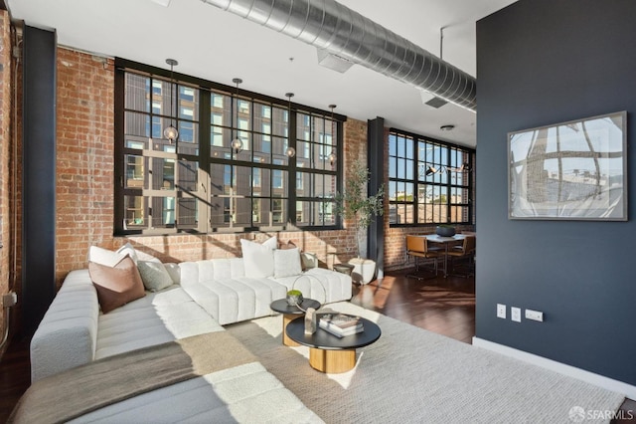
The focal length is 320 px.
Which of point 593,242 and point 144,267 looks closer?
point 593,242

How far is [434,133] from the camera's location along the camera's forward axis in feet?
26.7

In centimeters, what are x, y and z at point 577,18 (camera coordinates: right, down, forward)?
(221, -164, 272)

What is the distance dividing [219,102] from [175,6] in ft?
8.60

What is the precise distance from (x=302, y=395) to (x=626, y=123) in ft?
10.4

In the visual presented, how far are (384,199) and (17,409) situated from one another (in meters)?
6.43

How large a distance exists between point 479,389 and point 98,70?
533 centimetres

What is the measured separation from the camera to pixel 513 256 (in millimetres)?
3113

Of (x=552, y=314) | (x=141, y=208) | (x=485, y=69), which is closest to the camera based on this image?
(x=552, y=314)

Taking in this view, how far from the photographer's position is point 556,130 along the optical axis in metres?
2.77

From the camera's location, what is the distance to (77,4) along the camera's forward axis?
10.1 ft

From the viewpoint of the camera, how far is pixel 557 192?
2.75 meters

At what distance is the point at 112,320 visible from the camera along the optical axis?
274cm

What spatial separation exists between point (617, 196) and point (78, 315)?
4.05m

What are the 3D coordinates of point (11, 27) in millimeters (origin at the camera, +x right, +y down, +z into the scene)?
(-3231, -1943, 3371)

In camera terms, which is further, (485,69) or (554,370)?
(485,69)

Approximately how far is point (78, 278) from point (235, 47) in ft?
10.1

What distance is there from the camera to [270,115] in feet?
18.0

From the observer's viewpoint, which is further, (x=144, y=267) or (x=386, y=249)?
(x=386, y=249)

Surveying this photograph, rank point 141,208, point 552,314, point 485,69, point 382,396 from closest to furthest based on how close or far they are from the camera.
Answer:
point 382,396, point 552,314, point 485,69, point 141,208

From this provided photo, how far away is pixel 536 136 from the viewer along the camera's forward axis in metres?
2.90

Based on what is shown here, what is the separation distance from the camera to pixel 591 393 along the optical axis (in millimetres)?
2441

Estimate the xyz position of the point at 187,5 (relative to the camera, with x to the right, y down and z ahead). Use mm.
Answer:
(-1247, -1968, 3053)
